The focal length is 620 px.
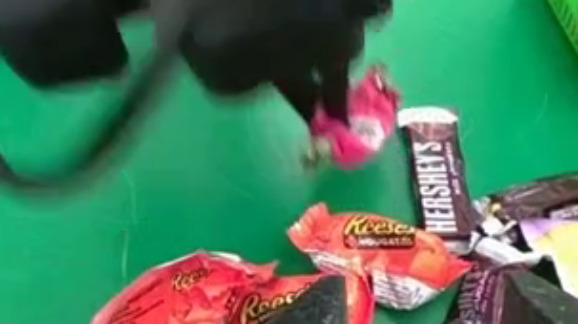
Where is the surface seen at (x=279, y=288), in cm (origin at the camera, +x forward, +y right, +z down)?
(23.0, -0.3, 4.8)

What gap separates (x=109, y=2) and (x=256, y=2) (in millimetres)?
75

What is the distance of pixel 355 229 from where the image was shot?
0.257m

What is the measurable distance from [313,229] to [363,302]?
0.141 feet

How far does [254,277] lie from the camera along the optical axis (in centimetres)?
22.3

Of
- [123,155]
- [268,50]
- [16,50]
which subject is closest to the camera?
[268,50]

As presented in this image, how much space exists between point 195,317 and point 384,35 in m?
0.217

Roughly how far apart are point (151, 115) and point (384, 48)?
0.135m

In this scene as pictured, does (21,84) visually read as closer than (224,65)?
No

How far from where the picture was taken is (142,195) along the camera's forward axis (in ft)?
0.959

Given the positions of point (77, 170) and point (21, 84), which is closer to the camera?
point (77, 170)

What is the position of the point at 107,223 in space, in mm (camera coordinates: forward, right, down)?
(282, -79, 28)

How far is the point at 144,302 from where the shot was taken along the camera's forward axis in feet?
0.716

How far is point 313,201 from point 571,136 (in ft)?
0.470

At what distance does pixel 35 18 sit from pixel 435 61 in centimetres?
21.8

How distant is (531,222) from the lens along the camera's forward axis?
0.864 feet

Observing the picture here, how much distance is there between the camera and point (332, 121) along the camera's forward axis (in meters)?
0.270

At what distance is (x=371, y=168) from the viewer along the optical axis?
0.301m

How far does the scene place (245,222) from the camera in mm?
282

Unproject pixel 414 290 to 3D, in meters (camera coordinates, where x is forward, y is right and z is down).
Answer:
(0.239, 0.050, 0.051)

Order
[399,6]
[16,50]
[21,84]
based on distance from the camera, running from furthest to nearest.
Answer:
1. [399,6]
2. [21,84]
3. [16,50]

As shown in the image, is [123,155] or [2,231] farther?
[123,155]

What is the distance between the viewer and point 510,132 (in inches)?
12.40
